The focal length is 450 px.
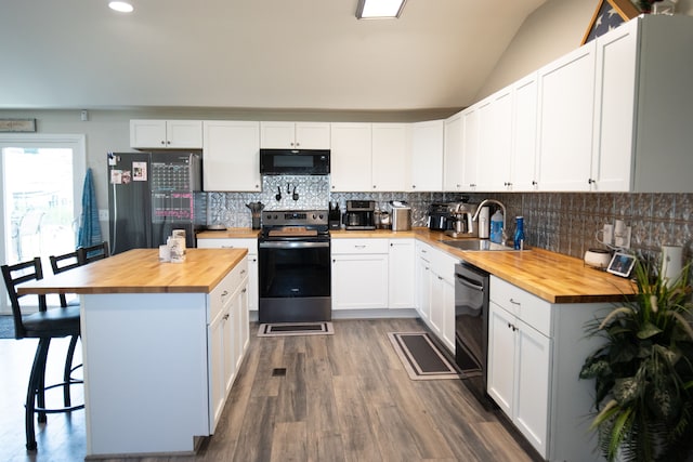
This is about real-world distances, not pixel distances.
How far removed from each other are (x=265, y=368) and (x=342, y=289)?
1391mm

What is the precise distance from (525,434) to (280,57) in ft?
11.4

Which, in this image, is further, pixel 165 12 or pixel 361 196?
pixel 361 196

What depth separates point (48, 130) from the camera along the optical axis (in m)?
4.86

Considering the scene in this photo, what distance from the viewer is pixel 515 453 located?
2.28 meters

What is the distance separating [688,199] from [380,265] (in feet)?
9.29

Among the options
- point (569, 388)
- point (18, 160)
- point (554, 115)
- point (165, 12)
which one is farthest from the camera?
point (18, 160)

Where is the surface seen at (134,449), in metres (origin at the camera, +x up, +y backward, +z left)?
(-1.10, -2.24, 1.06)

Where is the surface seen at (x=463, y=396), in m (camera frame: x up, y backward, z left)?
(-1.09, -2.92, -0.77)

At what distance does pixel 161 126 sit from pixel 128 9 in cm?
141

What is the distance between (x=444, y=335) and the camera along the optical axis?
3.59 metres

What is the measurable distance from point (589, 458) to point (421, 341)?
1.98 metres

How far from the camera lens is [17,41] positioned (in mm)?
3715

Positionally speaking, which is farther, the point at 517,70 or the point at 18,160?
the point at 18,160

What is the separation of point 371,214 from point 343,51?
175 centimetres

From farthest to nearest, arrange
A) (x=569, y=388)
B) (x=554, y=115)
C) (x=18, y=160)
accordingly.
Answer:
(x=18, y=160), (x=554, y=115), (x=569, y=388)

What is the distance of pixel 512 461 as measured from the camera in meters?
2.21

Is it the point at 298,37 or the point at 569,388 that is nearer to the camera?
the point at 569,388

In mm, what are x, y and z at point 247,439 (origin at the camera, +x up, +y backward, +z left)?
(-1129, -2406, 535)

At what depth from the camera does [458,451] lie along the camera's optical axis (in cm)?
229

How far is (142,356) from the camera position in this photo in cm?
221

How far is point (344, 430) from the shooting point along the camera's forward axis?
8.23 ft

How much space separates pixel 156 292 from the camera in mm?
2170
